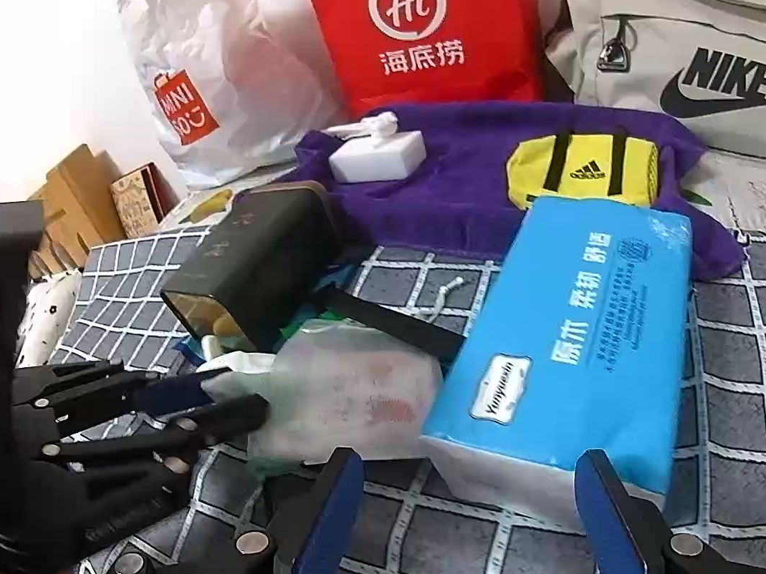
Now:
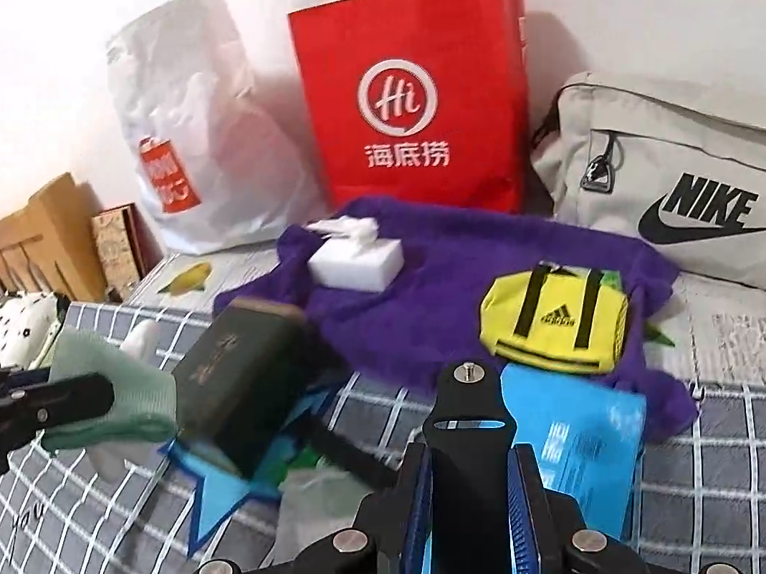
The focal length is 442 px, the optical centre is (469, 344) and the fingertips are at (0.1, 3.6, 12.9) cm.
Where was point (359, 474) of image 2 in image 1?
[384, 330]
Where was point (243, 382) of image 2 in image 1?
[258, 250]
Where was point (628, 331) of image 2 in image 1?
[661, 179]
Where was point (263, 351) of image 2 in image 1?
[280, 221]
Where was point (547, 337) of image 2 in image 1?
[579, 189]
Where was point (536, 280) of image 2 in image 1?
[561, 142]
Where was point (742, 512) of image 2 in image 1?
out of view
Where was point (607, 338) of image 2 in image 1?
[640, 183]
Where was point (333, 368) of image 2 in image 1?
[356, 244]
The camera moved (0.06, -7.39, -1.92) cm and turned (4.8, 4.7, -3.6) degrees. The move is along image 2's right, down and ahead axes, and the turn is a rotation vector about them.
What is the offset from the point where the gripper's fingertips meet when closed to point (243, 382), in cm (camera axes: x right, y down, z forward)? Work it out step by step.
Match in image 1: (258, 250)
Lens distortion: too large to triangulate
Depth ≈ 26.4 cm
Right of the camera ≈ -14.9 cm
Down from the camera ≈ 2.5 cm
Offset = (right, down, depth) - fingertips = (-14.9, 2.5, 26.4) - (0.1, 3.6, 12.9) = (-15.0, -1.1, 13.5) cm
Between the fingers? no
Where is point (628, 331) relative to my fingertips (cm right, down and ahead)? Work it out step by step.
Match in image 1: (661, 179)
Lens distortion: too large to triangulate
Depth ≈ 30.7 cm
Right of the camera ≈ 11.5 cm
Down from the camera ≈ -1.0 cm
Offset = (right, down, depth) - fingertips = (11.5, -1.0, 30.7) - (0.1, 3.6, 12.9) = (11.4, -4.6, 17.8) cm
Between the fingers? no
